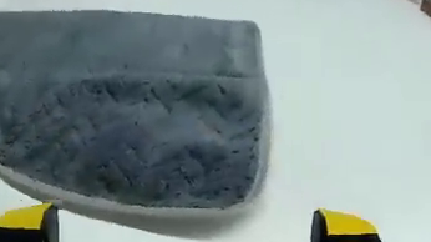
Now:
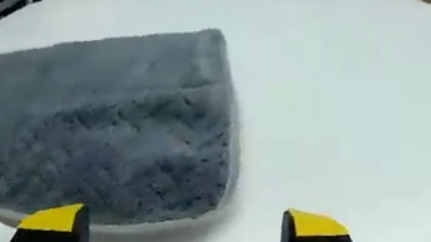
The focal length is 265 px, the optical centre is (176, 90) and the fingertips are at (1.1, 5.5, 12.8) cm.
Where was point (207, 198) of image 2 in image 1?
[235, 190]
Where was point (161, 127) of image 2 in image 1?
[193, 112]
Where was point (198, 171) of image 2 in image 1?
[228, 162]
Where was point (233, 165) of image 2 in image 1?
[262, 159]
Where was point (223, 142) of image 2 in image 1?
[254, 137]
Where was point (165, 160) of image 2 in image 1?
[195, 146]
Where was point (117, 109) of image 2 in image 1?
[150, 86]
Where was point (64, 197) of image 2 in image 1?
[85, 170]
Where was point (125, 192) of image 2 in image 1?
[152, 173]
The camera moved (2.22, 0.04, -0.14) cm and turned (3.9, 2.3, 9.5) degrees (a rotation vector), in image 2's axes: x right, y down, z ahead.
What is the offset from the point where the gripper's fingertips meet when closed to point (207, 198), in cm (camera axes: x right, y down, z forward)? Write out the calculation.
Same point in image 1: (235, 190)
Lens distortion: too large to triangulate
Depth ~ 15.1 cm
Right of the camera ~ 1.9 cm
Down from the camera ~ 6.6 cm
Offset = (right, down, depth) - fingertips = (1.9, 6.6, 15.1) - (1.1, 5.5, 12.8) = (0.8, 1.1, 2.3) cm
If I closed now, would that point be between the fingertips? no
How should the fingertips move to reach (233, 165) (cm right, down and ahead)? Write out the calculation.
Same point in image 1: (262, 159)
Lens distortion: too large to triangulate
Depth ~ 17.1 cm
Right of the camera ~ 3.8 cm
Down from the camera ~ 5.0 cm
Offset = (right, down, depth) - fingertips = (3.8, 5.0, 17.1) - (1.1, 5.5, 12.8) = (2.7, -0.5, 4.3) cm
If I closed now, would that point be between the fingertips? no
